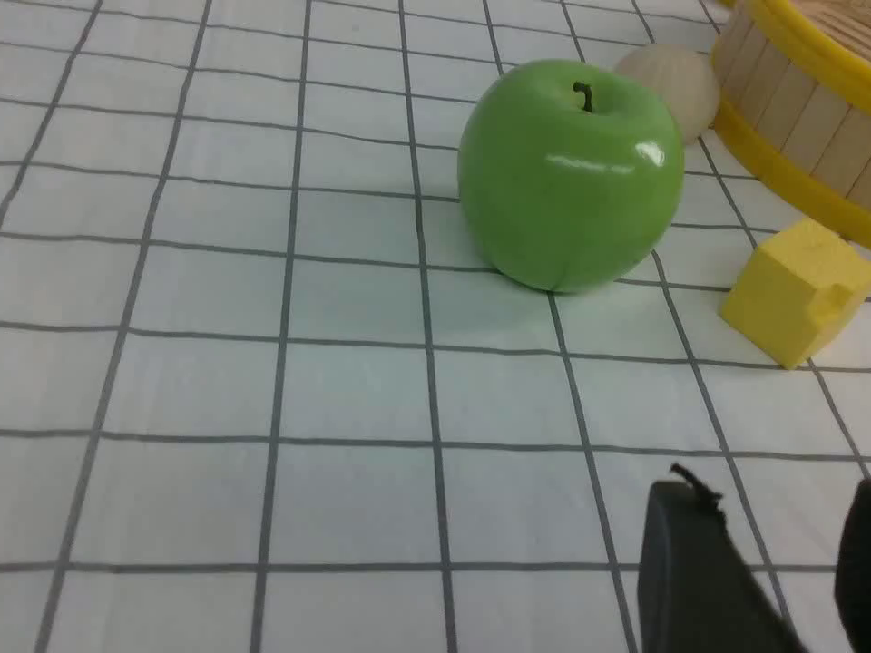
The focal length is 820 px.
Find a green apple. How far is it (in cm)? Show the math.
Pixel: (572, 148)
Edge pixels: (531, 286), (603, 70)
Apparent size = √((603 − 531)² + (286 − 70)²) = 228 px
Actual size ≈ 7.7 cm
Depth = focal length × actual size ÷ apparent size = 820 × 7.7 ÷ 228 = 27.7 cm
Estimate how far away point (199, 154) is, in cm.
31.7
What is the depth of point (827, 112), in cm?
34.7
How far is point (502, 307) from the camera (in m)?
0.291
